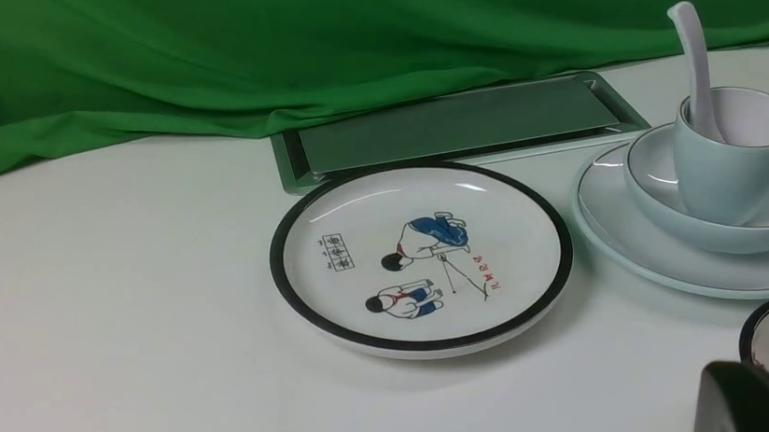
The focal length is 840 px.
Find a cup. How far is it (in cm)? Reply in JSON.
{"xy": [729, 172], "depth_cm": 51.9}
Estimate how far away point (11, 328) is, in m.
0.509
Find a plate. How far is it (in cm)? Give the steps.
Position in the image: (422, 251)
Endpoints: (273, 273), (572, 250)
Size in pixels = √((572 - 273)² + (273 - 250)²) = 300 px
Actual size ≈ 18.6 cm
Depth = focal length × actual size / size in pixels = 840 × 18.6 / 300 = 52.1 cm
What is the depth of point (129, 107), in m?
0.675
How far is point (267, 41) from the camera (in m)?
0.674
